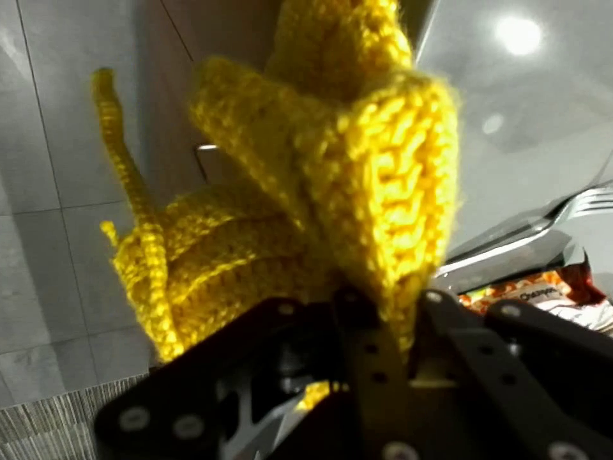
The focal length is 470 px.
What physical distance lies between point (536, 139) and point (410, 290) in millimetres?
164

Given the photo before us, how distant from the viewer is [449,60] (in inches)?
7.56

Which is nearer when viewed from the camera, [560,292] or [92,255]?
[560,292]

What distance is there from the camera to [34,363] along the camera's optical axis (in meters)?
1.577

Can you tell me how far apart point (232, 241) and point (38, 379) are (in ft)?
6.000

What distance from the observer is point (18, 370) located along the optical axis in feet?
5.152

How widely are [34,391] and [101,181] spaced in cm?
97.7

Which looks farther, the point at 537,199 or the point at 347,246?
the point at 537,199

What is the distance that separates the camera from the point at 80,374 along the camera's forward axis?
1.711 m

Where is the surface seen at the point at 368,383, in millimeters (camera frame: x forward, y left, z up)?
(87, -11, -28)

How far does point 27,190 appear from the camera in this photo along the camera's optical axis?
1143 mm

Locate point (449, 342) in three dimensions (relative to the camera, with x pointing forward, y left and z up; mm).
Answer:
(102, -31, -24)

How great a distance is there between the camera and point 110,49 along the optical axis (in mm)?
996

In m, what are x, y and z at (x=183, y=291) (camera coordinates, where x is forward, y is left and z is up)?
(0.160, 0.042, -0.021)

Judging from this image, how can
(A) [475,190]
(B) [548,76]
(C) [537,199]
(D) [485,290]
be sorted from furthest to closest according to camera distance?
(D) [485,290] → (C) [537,199] → (A) [475,190] → (B) [548,76]

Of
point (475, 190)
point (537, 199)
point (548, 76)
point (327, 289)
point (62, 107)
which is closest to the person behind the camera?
point (327, 289)

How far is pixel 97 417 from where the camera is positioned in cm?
8.2

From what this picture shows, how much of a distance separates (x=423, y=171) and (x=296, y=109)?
39mm

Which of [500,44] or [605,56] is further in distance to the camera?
[605,56]

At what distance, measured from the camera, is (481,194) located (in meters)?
0.268

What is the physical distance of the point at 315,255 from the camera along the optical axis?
0.499 ft

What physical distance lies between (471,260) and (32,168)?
112.5 centimetres

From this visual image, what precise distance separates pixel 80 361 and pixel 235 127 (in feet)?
5.868
